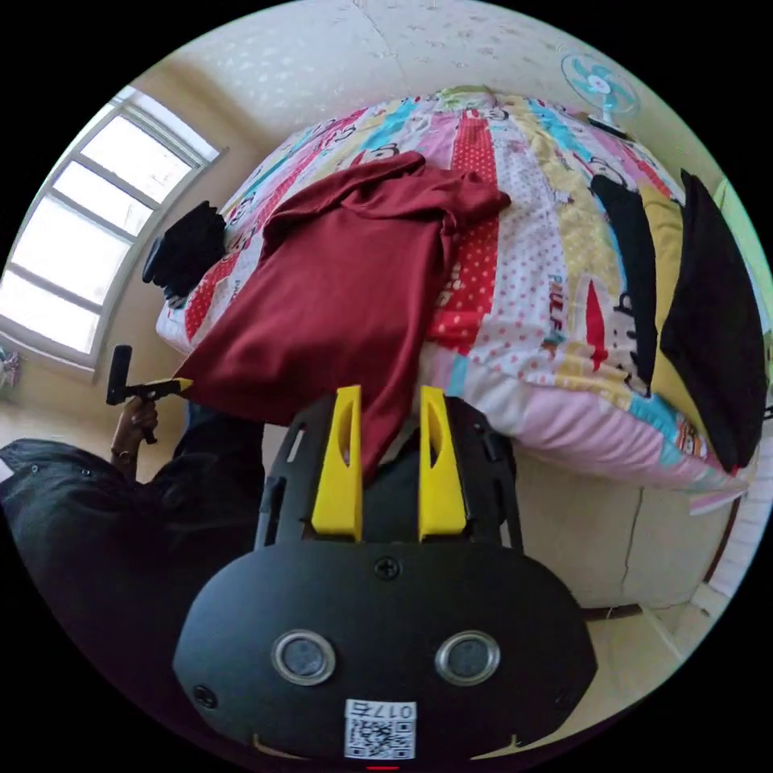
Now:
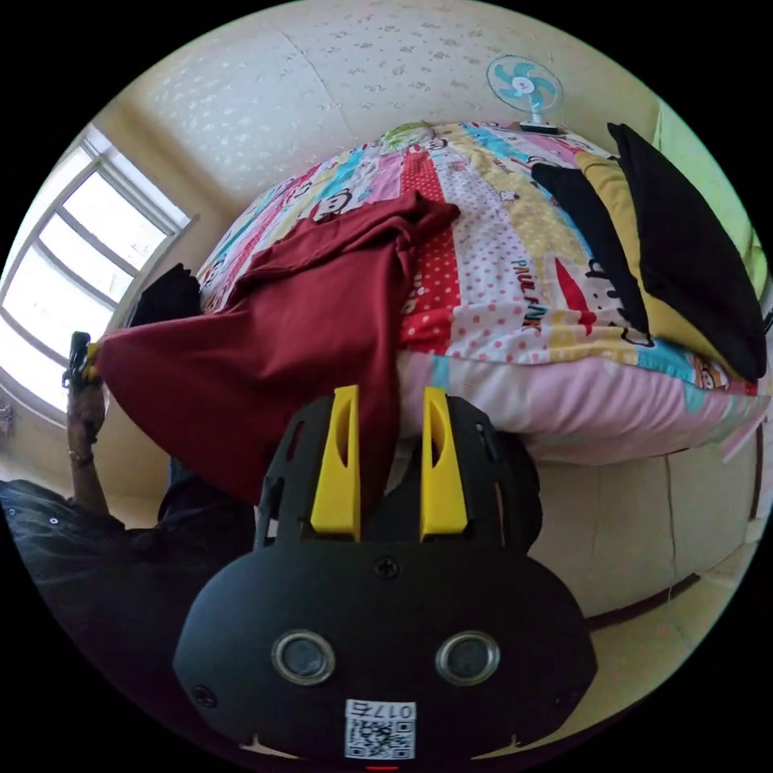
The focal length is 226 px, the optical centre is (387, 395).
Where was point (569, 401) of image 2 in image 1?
[559, 423]
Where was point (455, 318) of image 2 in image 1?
[483, 326]
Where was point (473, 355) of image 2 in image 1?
[490, 363]
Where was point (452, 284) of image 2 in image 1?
[487, 285]
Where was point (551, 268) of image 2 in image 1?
[584, 291]
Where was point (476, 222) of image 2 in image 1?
[524, 219]
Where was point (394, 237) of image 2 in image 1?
[440, 217]
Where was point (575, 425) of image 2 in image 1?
[558, 443]
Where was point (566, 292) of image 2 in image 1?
[589, 321]
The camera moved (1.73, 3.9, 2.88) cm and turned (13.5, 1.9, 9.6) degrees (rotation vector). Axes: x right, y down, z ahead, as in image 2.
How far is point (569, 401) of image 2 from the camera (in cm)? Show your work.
Same point in image 1: (559, 423)
Lens distortion: too large to triangulate
Estimated depth ≈ 16.2 cm
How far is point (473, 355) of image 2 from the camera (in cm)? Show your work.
Same point in image 1: (490, 363)
Lens distortion: small
With the camera's turn undone = (490, 363) rotated by (-13.5, -1.9, -9.6) degrees = (478, 401)
Parallax in y = 401 − 355 = 46 px
Pixels from centre = 401 − 395 = 6 px
Depth = (focal length × move down − pixels from centre × move ahead) / parallax = (226 × 3.9 − 6 × 2.88) / 46 = (881.4 − 17.28) / 46 = 864.12 / 46 = 18.8 cm
